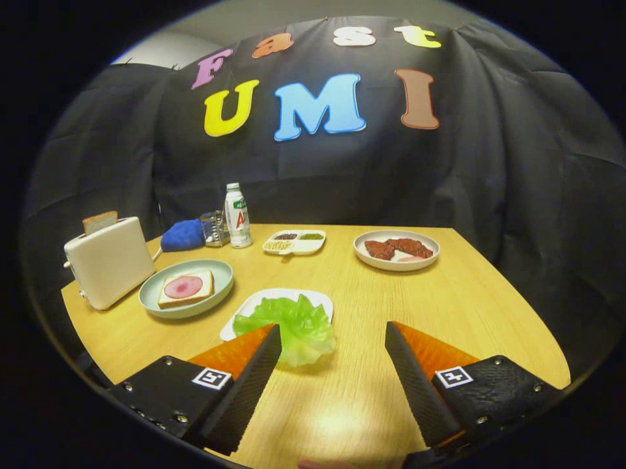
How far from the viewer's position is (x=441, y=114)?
0.458 metres

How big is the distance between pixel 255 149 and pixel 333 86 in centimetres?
37.9

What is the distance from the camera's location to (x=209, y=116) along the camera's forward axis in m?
0.722

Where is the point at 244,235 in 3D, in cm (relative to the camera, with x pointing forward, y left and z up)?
(56.6, 18.9, -0.2)

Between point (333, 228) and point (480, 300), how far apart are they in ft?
1.637

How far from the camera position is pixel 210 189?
84.1 cm

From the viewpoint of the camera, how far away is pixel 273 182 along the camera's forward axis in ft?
2.402

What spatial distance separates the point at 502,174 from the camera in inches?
17.60

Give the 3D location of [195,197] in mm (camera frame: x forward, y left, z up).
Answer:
(884, 557, 205)

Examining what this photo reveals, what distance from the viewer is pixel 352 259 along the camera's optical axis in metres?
0.448

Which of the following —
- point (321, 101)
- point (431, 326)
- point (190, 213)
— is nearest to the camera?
point (431, 326)

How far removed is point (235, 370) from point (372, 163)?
0.648 meters

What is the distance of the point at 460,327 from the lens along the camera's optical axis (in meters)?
0.206

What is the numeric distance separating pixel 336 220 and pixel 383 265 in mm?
356

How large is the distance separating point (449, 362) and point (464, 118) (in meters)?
0.725

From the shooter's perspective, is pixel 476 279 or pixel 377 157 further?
pixel 377 157

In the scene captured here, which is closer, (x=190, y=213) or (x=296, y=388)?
(x=296, y=388)

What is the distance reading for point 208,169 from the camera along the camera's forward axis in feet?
2.658

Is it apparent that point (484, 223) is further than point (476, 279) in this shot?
Yes

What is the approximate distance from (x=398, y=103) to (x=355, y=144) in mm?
213

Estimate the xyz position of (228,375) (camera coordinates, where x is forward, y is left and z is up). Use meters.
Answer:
(0.064, 0.037, -0.065)

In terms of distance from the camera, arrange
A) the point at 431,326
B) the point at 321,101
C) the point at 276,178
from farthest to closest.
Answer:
the point at 276,178, the point at 321,101, the point at 431,326

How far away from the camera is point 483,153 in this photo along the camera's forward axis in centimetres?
45.4
